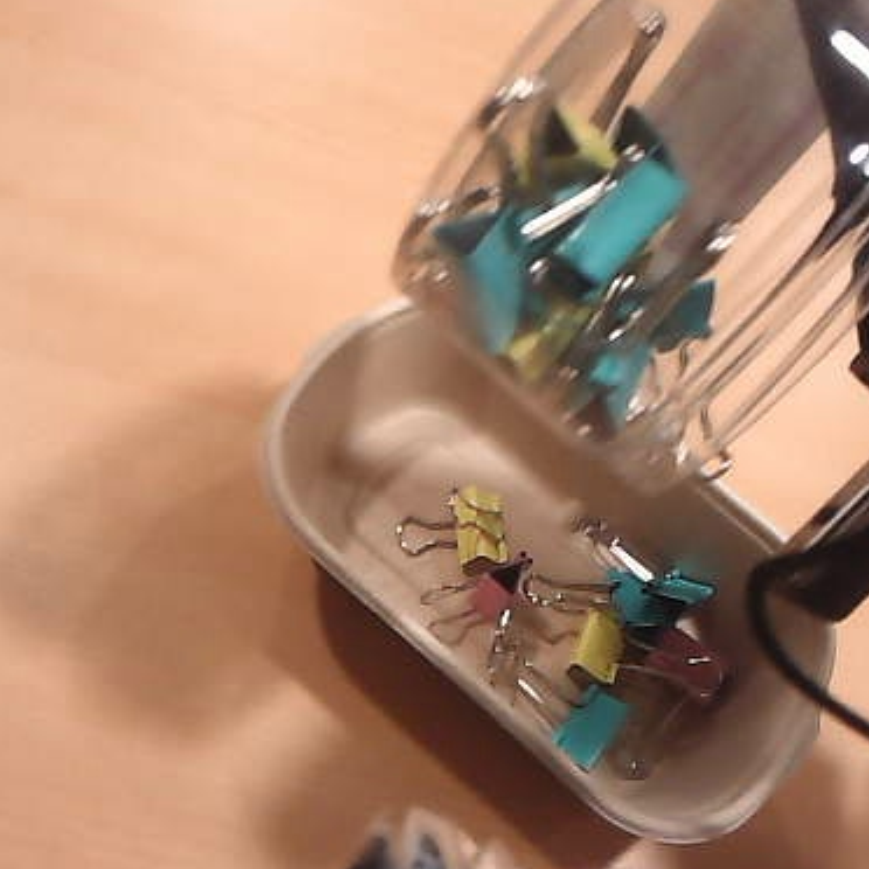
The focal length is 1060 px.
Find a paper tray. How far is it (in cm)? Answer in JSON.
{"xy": [391, 416], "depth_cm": 37.8}
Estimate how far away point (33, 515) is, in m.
0.34
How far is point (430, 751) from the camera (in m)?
0.34
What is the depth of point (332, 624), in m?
0.35
